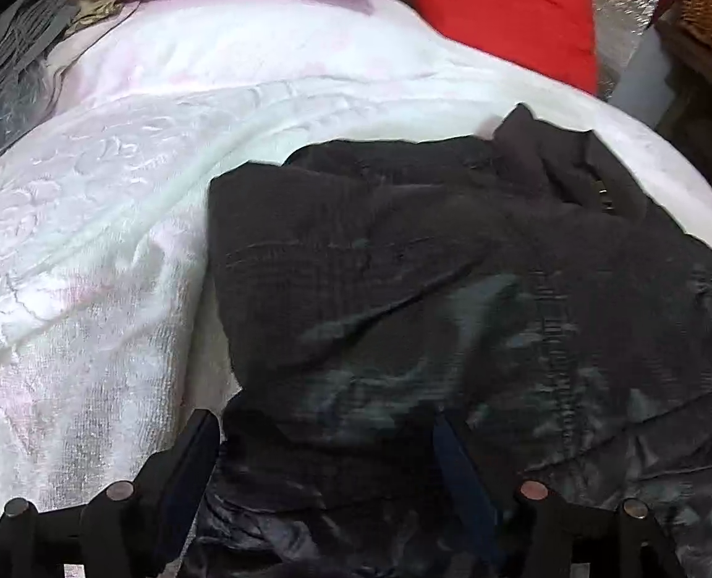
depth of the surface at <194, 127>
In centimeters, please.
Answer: approx. 27.4 centimeters
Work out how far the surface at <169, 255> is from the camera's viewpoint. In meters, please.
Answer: approx. 0.182 meters
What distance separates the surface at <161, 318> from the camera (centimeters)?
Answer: approx. 16.3 centimeters
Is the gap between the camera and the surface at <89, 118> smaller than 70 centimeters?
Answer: yes
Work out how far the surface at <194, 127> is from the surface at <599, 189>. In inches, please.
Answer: approx. 13.4 inches
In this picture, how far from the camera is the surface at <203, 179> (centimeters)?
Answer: approx. 22.4 centimeters
